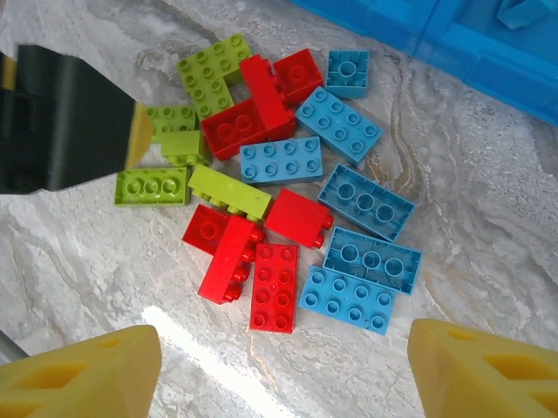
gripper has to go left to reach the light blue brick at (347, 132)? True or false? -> false
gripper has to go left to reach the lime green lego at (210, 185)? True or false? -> true
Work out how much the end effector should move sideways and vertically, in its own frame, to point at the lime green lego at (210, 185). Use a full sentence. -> To center the lime green lego at (210, 185) on the tool axis, the gripper moves 53 mm to the left and 21 mm down.
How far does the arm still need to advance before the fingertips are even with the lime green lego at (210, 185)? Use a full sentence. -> The approach-axis offset between the TCP and the lime green lego at (210, 185) is 172 mm.
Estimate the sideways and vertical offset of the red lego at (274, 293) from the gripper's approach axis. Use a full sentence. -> To center the red lego at (274, 293) on the tool axis, the gripper moves 5 mm to the left and 91 mm down.
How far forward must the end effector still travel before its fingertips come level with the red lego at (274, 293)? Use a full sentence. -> The forward offset of the red lego at (274, 293) from the gripper's fingertips along the gripper's axis is 131 mm.
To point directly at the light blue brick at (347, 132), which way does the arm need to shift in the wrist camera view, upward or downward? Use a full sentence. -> Judging by the wrist camera, the tool tip reaches alignment with the light blue brick at (347, 132) by moving up.
